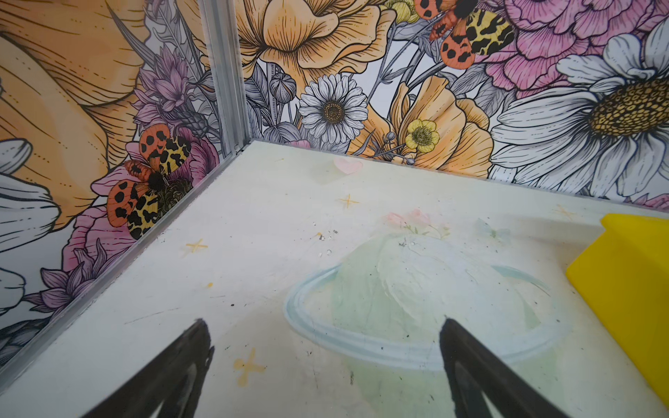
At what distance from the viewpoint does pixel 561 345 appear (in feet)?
0.68

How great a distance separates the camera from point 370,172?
0.41 meters

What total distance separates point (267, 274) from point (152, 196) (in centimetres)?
22.3

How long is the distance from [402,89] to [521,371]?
14.82 inches

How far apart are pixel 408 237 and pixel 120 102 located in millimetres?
375

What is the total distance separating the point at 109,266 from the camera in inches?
11.43

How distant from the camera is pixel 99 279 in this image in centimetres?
28.0

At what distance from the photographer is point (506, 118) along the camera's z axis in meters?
0.39

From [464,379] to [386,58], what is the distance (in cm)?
41.3

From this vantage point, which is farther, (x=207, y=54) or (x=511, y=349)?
(x=207, y=54)

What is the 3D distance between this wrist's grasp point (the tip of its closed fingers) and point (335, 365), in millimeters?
116

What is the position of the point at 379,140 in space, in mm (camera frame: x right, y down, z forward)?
(103, -113, 461)

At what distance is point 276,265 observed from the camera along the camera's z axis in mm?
253

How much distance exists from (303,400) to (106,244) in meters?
0.29

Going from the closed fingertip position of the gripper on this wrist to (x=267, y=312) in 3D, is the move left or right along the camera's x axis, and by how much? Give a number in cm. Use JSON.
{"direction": "left", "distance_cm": 5.4}

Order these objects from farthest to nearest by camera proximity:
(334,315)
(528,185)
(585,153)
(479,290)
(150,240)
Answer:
(528,185) → (585,153) → (150,240) → (479,290) → (334,315)

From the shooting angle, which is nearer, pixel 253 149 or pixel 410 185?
pixel 410 185

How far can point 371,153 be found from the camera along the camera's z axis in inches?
18.86

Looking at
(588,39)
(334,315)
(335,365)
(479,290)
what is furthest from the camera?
(588,39)

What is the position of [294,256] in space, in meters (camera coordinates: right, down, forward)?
(-0.037, 0.057, 0.265)

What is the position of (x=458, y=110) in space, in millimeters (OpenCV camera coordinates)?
(223, -146, 400)

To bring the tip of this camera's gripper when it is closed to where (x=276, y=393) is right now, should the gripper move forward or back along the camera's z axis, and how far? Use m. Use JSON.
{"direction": "forward", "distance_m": 0.076}

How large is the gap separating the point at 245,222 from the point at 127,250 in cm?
16.5

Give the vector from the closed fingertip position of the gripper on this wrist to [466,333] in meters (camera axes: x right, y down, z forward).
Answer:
(0.050, -0.008, -0.012)

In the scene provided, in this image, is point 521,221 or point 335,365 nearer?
point 335,365

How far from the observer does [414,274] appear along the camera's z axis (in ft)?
0.84

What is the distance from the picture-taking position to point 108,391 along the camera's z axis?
164 millimetres
